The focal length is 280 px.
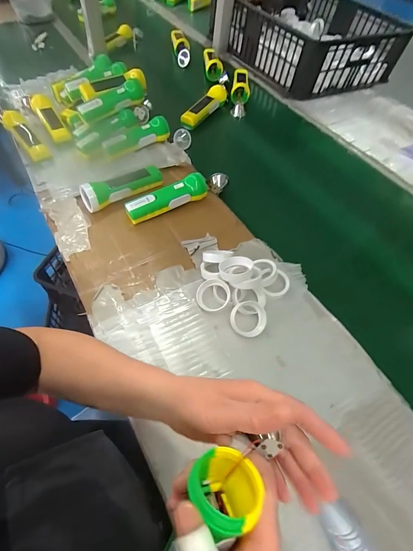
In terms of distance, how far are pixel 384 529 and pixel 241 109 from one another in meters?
0.93

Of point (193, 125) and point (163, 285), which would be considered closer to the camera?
point (163, 285)

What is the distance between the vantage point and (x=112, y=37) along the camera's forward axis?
39.51 inches

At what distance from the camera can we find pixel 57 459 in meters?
0.18

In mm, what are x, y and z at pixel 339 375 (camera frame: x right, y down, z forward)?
(189, 147, 402)

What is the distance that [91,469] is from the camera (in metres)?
0.20

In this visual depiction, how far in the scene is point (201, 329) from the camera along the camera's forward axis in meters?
0.42

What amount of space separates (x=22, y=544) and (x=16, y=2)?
5.161ft

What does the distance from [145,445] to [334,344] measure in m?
0.31

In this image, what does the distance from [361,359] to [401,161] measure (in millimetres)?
567

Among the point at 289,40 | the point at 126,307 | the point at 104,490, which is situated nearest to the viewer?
the point at 104,490

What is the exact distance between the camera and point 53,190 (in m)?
0.57

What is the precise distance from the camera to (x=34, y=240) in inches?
69.68

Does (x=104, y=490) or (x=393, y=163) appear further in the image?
(x=393, y=163)

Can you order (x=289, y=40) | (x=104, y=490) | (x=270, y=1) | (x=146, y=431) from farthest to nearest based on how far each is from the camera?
(x=270, y=1), (x=289, y=40), (x=146, y=431), (x=104, y=490)

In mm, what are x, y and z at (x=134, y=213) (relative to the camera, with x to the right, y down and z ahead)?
(-141, -114, 524)

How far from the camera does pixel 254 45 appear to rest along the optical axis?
1.04 metres

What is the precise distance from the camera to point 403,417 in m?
0.38

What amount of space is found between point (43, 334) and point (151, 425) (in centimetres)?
17.5

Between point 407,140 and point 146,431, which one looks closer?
point 146,431

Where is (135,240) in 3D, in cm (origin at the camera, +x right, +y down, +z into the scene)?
(-13.8, -6.2, 51.7)

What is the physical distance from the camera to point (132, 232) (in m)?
0.53

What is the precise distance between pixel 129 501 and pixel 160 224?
444mm
